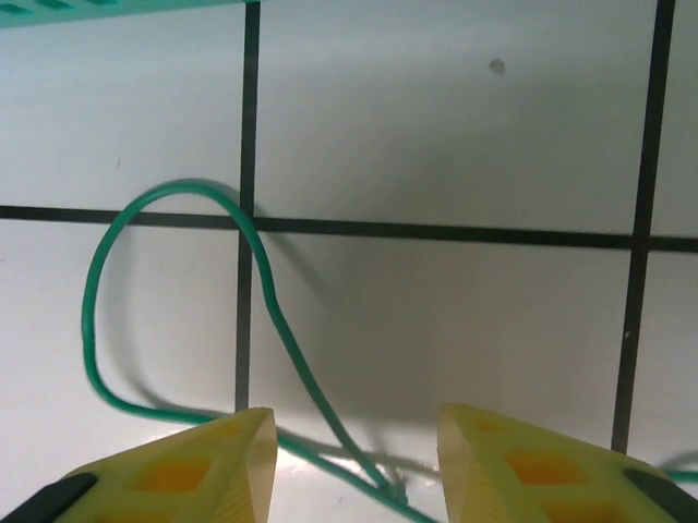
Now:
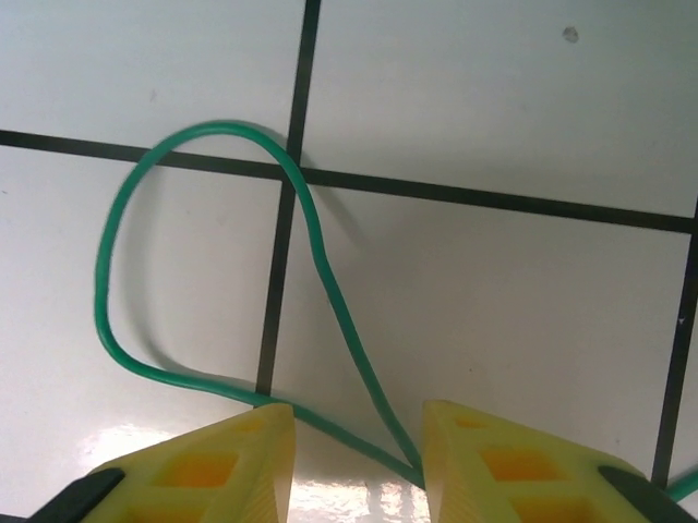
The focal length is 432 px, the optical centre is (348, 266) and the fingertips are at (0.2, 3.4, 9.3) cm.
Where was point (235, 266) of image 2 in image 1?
[205, 309]
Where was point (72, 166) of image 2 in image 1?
[59, 231]
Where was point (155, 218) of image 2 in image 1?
[131, 272]
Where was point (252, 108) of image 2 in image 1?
[206, 168]
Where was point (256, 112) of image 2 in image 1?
[211, 171]
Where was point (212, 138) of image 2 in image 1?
[172, 197]
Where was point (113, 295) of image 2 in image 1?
[100, 344]
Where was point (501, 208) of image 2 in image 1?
[446, 240]
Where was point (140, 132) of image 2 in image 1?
[112, 197]
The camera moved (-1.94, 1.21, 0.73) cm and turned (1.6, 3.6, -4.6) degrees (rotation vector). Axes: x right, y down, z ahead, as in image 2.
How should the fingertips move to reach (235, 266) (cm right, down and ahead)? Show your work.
Match in image 1: (205, 309)
Lens distortion: small
With the camera's turn undone = (205, 309) rotated by (-1.6, -3.6, 4.6) degrees = (170, 309)
Shift in x = 170 - 235 = -65 px
Pixels from centre = 170 - 348 = -178 px
Depth = (focal length * move right - pixels from centre * move ahead) / shift = (432 * (-1.94) - (-178) * 0.73) / (-65) = (-838.08 - (-129.94)) / (-65) = -708.14 / (-65) = 10.9 cm
Right of the camera = (x - centre x) * depth / focal length = (235 - 348) * 10.9 / 432 = -2.9 cm
Down from the camera = (y - centre y) * depth / focal length = (266 - 266) * 10.9 / 432 = 0.0 cm
From the fingertips = (right, down, depth) - fingertips = (-2.9, 0.0, 10.9) - (0.2, 3.4, 9.3) = (-3.1, -3.4, 1.6) cm
Between the fingers? no
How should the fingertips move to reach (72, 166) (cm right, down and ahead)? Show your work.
Match in image 1: (59, 231)
Lens distortion: small
With the camera's turn undone = (59, 231) rotated by (-1.6, -3.6, 4.6) degrees = (22, 217)
Shift in y = 217 - 166 = 51 px
Pixels from centre = 217 - 266 = -49 px
Depth = (focal length * move down - pixels from centre * move ahead) / shift = (432 * 1.21 - (-49) * 0.73) / 51 = (522.72 - (-35.77)) / 51 = 558.49 / 51 = 11.0 cm
Right of the camera = (x - centre x) * depth / focal length = (72 - 348) * 11.0 / 432 = -7.0 cm
Down from the camera = (y - centre y) * depth / focal length = (166 - 266) * 11.0 / 432 = -2.5 cm
From the fingertips = (right, down, depth) - fingertips = (-7.0, -2.5, 11.0) - (0.2, 3.4, 9.3) = (-7.2, -5.9, 1.7) cm
Between the fingers? no
